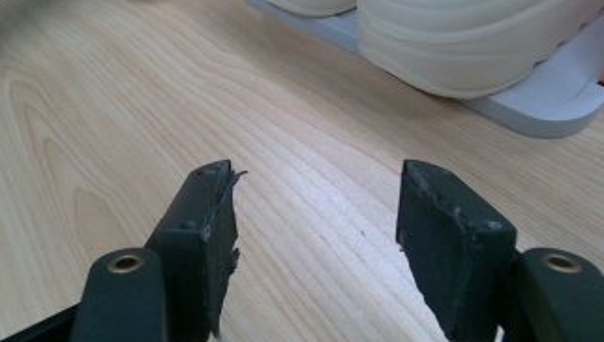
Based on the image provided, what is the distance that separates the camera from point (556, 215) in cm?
16.8

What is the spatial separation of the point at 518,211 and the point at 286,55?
158 millimetres

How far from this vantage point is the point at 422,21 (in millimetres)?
165

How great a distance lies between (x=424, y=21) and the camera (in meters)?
0.164

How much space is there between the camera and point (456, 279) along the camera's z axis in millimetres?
77

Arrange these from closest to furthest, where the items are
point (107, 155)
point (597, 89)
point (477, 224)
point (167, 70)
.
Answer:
point (477, 224)
point (597, 89)
point (107, 155)
point (167, 70)

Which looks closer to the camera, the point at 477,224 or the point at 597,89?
the point at 477,224

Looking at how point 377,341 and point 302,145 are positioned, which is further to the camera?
point 302,145

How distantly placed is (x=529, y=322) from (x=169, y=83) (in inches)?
9.80

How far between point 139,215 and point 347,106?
4.99 inches

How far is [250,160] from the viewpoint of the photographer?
0.715 ft

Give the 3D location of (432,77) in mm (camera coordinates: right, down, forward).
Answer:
(57, -41, 181)

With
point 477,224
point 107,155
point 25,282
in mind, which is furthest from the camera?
point 107,155

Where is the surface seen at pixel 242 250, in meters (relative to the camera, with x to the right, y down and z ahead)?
(-0.028, 0.038, 0.191)

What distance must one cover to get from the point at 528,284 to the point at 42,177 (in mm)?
269

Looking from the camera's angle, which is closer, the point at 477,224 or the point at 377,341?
the point at 477,224

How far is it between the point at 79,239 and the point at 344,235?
0.143m

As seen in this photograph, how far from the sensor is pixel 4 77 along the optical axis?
319mm

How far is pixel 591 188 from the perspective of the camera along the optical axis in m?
0.171

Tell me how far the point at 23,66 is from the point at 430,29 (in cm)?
32.1

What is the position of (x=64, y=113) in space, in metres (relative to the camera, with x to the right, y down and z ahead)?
(-0.166, -0.040, 0.276)

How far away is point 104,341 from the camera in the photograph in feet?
0.174

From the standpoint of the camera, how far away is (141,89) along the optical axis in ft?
0.886
